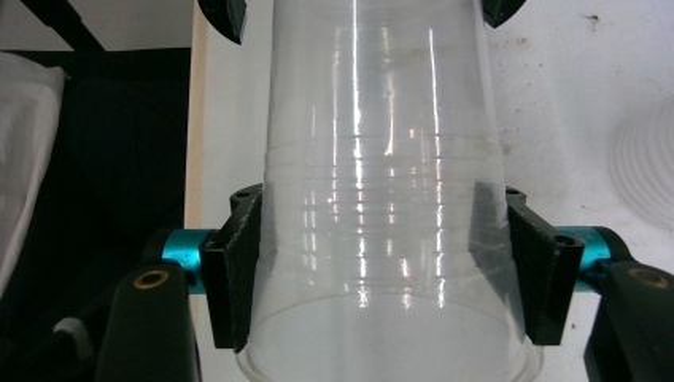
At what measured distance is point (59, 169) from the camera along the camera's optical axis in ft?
1.130

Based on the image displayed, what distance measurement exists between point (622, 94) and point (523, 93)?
0.191ft

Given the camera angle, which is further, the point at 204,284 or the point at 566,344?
the point at 566,344

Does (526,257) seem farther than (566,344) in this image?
No

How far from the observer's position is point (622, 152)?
186mm

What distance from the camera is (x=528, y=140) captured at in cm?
20.5

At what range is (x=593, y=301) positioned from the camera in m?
0.179

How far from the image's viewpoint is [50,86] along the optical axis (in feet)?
1.195

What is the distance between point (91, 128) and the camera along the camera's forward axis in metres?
0.368

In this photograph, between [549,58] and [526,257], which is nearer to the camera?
[526,257]

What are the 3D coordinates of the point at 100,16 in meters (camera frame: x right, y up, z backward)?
(-0.722, 0.532, -1.050)

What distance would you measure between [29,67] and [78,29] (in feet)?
0.630

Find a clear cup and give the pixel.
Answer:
(385, 198)

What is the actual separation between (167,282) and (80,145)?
0.387m

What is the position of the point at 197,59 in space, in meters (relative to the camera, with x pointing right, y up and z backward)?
(-0.096, 0.090, -0.238)

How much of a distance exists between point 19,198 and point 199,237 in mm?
349

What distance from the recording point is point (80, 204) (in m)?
0.346

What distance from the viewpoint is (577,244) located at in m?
0.071
